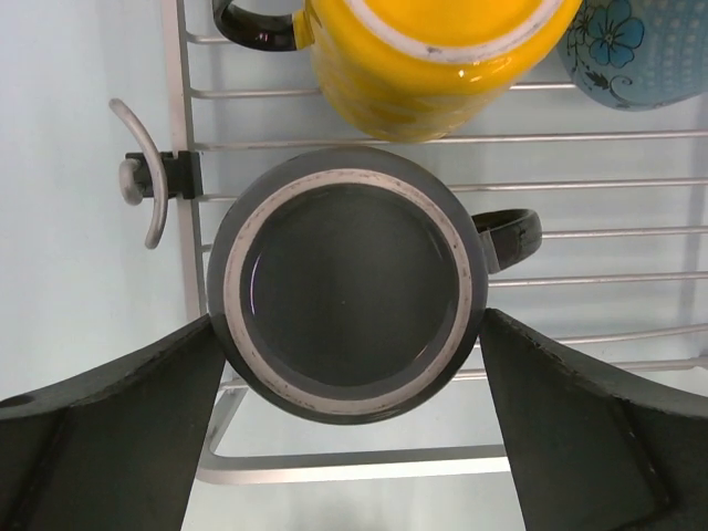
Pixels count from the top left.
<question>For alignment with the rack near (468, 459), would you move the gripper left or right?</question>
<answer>Right</answer>
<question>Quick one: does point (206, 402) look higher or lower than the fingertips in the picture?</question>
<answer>Lower</answer>
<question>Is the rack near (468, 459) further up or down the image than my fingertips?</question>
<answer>Down</answer>
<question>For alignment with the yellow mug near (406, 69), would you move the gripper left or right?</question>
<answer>Right</answer>
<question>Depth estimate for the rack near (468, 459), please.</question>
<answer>Roughly 17.4 centimeters</answer>
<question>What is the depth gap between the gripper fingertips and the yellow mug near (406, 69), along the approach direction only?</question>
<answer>Roughly 3.8 centimeters</answer>
